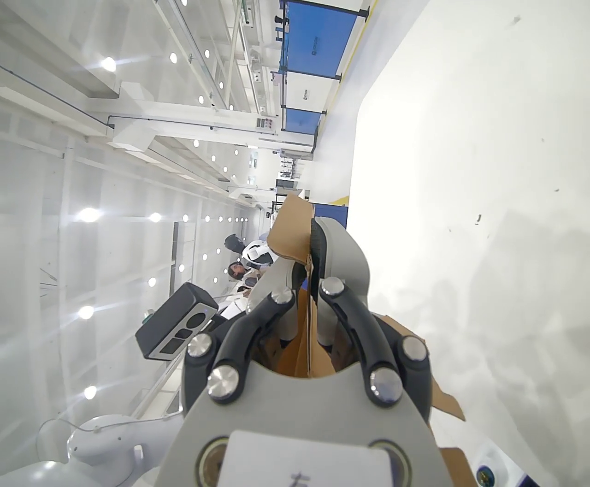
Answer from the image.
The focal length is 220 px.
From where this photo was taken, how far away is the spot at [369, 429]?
~0.050 meters
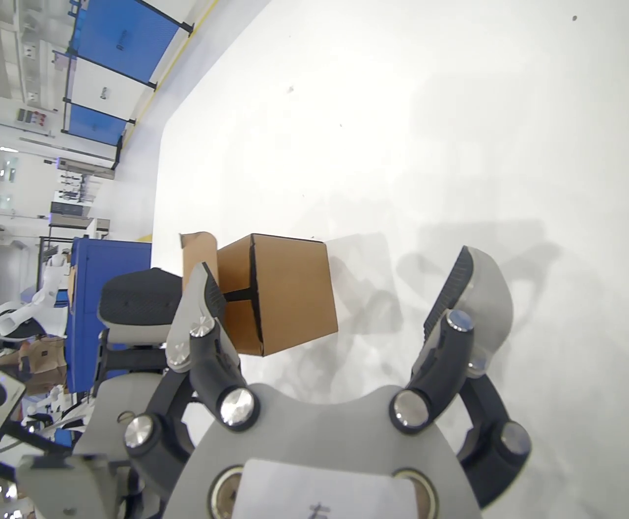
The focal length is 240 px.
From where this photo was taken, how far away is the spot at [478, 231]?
~0.148 meters
